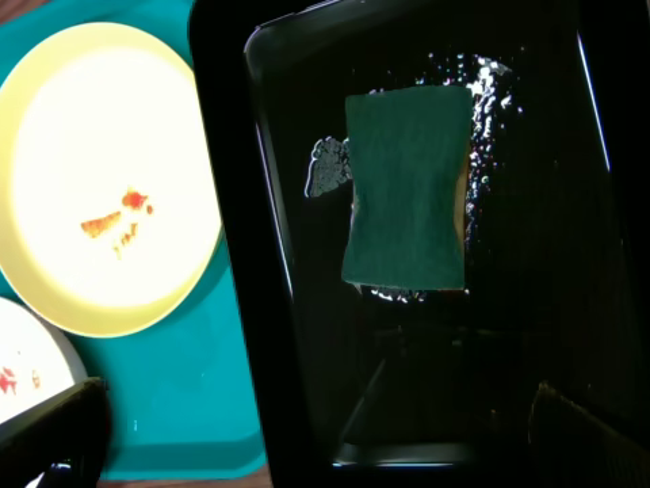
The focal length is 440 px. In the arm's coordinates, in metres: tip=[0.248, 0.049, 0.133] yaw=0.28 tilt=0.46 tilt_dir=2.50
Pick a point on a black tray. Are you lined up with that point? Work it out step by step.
Black tray: at (622, 271)
Where the gripper would land: (398, 293)
Error right in the picture ≈ 0.100 m
Error up in the picture ≈ 0.016 m
Picture right, in the arm's axes = (cos(yaw), sin(yaw)) = (cos(0.28), sin(0.28)) = (0.961, 0.276)
Picture up, in the arm's axes = (-sin(yaw), cos(yaw)) = (-0.276, 0.961)
Move = error right * picture right + error up * picture up = 0.100 * (0.961, 0.276) + 0.016 * (-0.276, 0.961) = (0.092, 0.043) m
New position = tip + move = (0.248, 0.049) + (0.092, 0.043) = (0.340, 0.092) m
Length of the move = sqrt(0.092^2 + 0.043^2) = 0.102 m
Lined up (within 0.02 m)? 0.102 >= 0.02, so no
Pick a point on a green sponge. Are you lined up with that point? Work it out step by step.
Green sponge: at (404, 189)
Where the gripper would land: (398, 293)
Error right in the picture ≈ 0.005 m
Error up in the picture ≈ 0.053 m
Picture right, in the arm's axes = (cos(yaw), sin(yaw)) = (cos(0.28), sin(0.28)) = (0.961, 0.276)
Picture up, in the arm's axes = (-sin(yaw), cos(yaw)) = (-0.276, 0.961)
Move = error right * picture right + error up * picture up = 0.005 * (0.961, 0.276) + 0.053 * (-0.276, 0.961) = (-0.010, 0.052) m
New position = tip + move = (0.248, 0.049) + (-0.010, 0.052) = (0.238, 0.101) m
Length of the move = sqrt((-0.010)^2 + 0.052^2) = 0.053 m
Lined up (within 0.02 m)? 0.053 >= 0.02, so no
